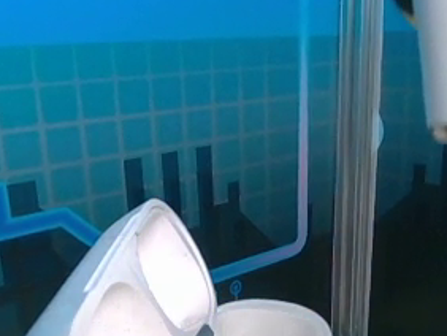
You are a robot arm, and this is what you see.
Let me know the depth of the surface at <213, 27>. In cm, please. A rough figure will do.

About 64cm

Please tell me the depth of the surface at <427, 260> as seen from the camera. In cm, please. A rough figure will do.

About 74cm

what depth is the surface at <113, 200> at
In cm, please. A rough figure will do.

About 59cm

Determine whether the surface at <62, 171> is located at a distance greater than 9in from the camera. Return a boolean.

True

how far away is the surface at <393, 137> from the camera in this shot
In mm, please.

About 756mm

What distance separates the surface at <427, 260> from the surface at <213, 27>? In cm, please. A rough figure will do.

About 38cm

